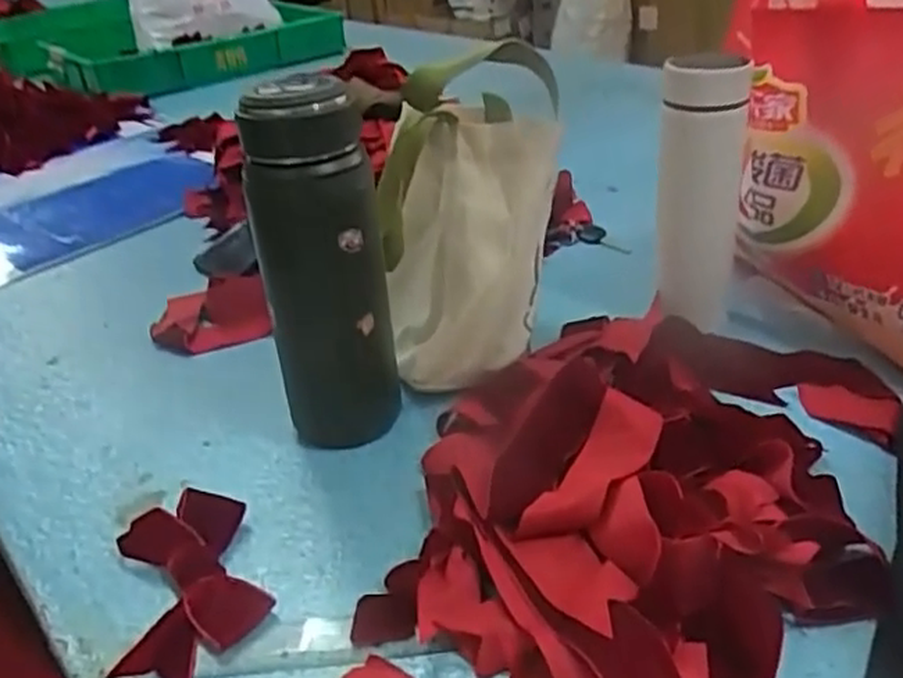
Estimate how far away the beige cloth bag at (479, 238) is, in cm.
64.9
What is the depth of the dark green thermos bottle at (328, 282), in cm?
55.5
